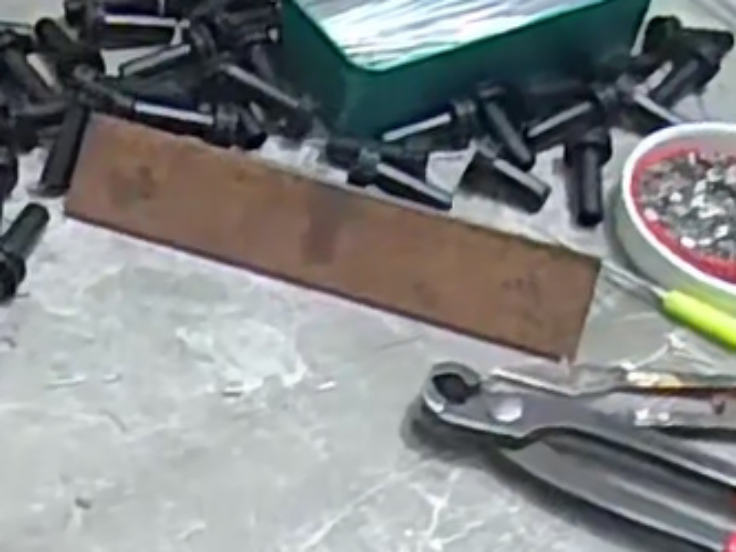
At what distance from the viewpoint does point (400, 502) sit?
1.272ft

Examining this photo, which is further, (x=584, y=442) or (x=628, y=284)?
(x=628, y=284)

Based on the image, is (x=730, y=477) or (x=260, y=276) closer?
(x=730, y=477)

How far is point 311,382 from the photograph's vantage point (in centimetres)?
41.5

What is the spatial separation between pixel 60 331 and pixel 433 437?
12.6 centimetres

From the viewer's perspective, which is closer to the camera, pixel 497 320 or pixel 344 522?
pixel 344 522

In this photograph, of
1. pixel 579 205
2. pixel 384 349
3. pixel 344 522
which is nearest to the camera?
pixel 344 522

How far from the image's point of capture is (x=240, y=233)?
1.461ft

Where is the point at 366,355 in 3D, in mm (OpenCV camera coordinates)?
(-1, 27, 428)

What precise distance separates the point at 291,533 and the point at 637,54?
0.29 m

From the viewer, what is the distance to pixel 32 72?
1.599 ft

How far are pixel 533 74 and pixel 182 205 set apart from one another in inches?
6.17

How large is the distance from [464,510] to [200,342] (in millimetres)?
103

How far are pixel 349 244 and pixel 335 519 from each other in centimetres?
10.3

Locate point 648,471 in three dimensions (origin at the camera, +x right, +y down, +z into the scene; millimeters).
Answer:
(86, 61, 400)

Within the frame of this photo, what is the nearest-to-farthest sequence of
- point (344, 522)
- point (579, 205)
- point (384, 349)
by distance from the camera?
1. point (344, 522)
2. point (384, 349)
3. point (579, 205)

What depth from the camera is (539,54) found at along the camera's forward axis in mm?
519

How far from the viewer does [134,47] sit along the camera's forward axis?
51.2cm

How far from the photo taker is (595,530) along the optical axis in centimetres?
39.2

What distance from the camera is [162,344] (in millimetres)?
416

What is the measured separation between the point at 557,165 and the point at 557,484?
0.499ft

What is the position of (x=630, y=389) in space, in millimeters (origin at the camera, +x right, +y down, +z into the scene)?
(87, 38, 431)

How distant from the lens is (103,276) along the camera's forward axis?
0.43m
